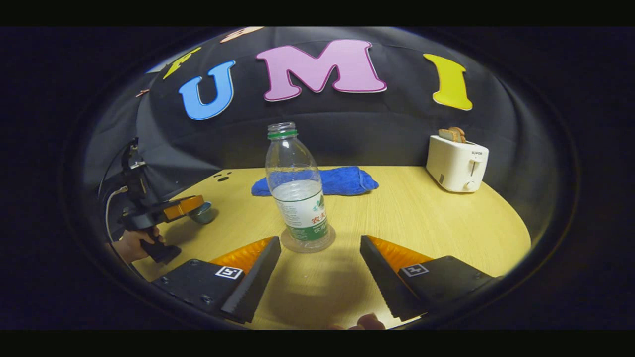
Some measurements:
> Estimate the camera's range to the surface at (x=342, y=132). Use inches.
18.8
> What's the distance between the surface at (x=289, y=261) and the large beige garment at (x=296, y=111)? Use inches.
not in frame
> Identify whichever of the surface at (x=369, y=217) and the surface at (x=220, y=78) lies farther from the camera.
surface at (x=220, y=78)
